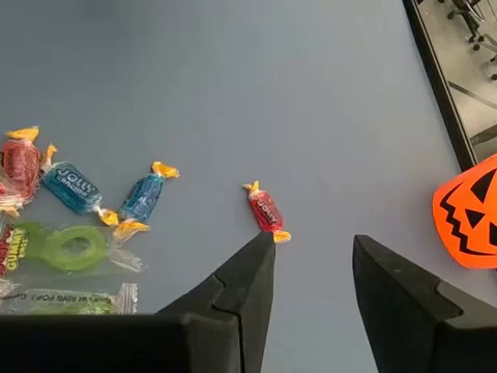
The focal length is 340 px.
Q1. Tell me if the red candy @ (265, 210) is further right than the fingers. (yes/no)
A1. No

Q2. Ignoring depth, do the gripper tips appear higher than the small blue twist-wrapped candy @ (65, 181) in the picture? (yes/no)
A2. No

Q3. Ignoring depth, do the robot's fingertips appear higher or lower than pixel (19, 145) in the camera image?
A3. Lower

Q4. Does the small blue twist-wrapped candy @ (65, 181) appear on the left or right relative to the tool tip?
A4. Left

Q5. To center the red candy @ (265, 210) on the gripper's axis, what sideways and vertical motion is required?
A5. Left: 25 mm; down: 49 mm

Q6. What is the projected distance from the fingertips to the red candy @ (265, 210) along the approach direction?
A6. 135 mm

